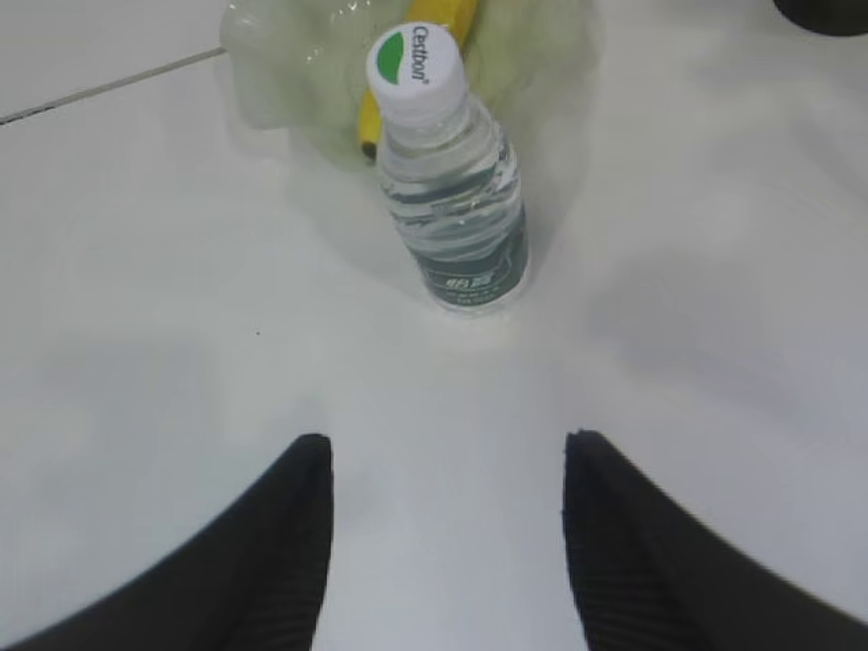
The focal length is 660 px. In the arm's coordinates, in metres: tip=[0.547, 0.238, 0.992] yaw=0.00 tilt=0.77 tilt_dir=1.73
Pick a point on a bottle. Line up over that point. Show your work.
Bottle: at (448, 163)
Spot straight below the gripper: (511, 543)
Offset right in the image ≈ -0.012 m
Offset up in the image ≈ 0.128 m
Image right, in the arm's axes = (cos(yaw), sin(yaw)) = (cos(0.00), sin(0.00)) = (1.000, 0.000)
Image up, in the arm's axes = (-sin(yaw), cos(yaw)) = (0.000, 1.000)
Move = offset right × image right + offset up × image up = -0.012 × (1.000, 0.000) + 0.128 × (0.000, 1.000) = (-0.012, 0.128) m
Goal = tip + move = (0.547, 0.238) + (-0.012, 0.128) = (0.535, 0.366) m
Distance to move = √((-0.012)² + 0.128²) = 0.129 m
Lined up before the move (within 0.02 m)? 0.129 ≥ 0.02, so no
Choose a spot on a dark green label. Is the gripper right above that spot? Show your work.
Dark green label: at (468, 284)
Spot straight below the gripper: (511, 543)
Offset right in the image ≈ -0.013 m
Offset up in the image ≈ 0.115 m
Image right, in the arm's axes = (cos(yaw), sin(yaw)) = (cos(0.00), sin(0.00)) = (1.000, 0.000)
Image up, in the arm's axes = (-sin(yaw), cos(yaw)) = (0.000, 1.000)
Move = offset right × image right + offset up × image up = -0.013 × (1.000, 0.000) + 0.115 × (0.000, 1.000) = (-0.013, 0.115) m
Goal = tip + move = (0.547, 0.238) + (-0.013, 0.115) = (0.534, 0.353) m
Distance to move = √((-0.013)² + 0.115²) = 0.116 m
Lined up (within 0.02 m)? 0.116 ≥ 0.02, so no
